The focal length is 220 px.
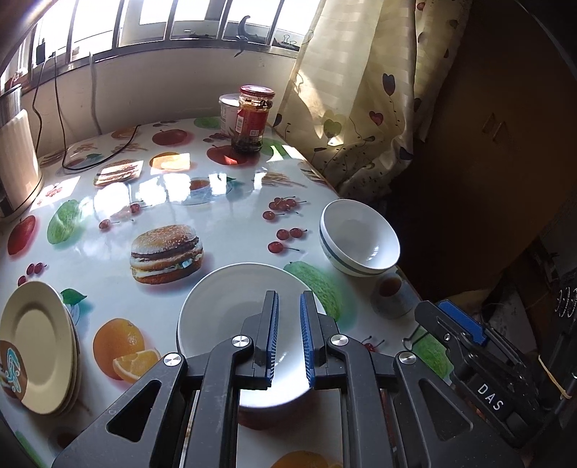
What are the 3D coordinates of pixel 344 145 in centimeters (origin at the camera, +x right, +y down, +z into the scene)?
(15.4, -25.9, 54.3)

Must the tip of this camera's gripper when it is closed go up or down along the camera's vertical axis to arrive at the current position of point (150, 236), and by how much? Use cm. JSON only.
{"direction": "up", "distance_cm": 4.1}

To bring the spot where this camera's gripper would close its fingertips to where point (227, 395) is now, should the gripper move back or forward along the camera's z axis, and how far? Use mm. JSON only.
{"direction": "back", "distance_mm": 81}

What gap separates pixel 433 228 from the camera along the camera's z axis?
0.81 meters

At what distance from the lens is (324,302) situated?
0.834ft

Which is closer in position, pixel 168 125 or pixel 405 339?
pixel 405 339

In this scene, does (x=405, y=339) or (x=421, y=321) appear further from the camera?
(x=405, y=339)

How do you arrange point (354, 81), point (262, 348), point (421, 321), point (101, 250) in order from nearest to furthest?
point (262, 348)
point (421, 321)
point (101, 250)
point (354, 81)

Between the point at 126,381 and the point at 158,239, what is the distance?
6.83 inches

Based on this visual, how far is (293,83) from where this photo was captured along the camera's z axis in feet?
1.56

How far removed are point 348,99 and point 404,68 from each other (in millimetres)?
171

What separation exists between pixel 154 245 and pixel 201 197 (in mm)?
106

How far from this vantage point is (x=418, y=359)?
60 mm

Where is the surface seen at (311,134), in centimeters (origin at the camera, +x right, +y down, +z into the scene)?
(6.6, -28.6, 53.7)

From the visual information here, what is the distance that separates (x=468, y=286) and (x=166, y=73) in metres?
1.29

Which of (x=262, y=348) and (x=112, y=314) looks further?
(x=112, y=314)

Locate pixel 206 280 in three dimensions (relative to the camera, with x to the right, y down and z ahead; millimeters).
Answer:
(-61, 29, 158)

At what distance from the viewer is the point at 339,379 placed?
0.06 m

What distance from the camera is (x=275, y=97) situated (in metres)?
0.56

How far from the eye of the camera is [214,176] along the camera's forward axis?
34.6 centimetres

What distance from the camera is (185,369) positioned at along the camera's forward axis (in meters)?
0.06

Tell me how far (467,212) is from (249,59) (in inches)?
36.48

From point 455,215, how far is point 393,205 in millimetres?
301

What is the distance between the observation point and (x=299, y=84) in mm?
474

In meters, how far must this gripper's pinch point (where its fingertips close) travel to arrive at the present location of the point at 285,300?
0.05

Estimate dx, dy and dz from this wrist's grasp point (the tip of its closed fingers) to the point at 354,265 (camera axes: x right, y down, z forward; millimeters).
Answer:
(72, -9, 99)

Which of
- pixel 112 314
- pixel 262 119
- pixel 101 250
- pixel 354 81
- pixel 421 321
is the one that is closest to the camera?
pixel 421 321
